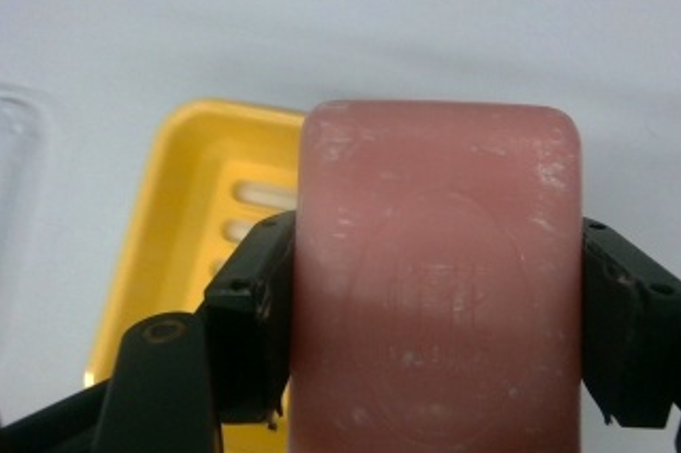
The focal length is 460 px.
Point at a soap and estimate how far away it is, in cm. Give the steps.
Pixel: (435, 356)
Opposite edges: (294, 290), (579, 290)
Span in pixels = 579 - 294 = 285 px
Actual span ≈ 4.5 cm
Depth = focal length * actual span / span in pixels = 460 * 4.5 / 285 = 7.3 cm
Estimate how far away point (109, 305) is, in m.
0.169
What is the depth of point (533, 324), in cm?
7.0
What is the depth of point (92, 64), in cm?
22.2
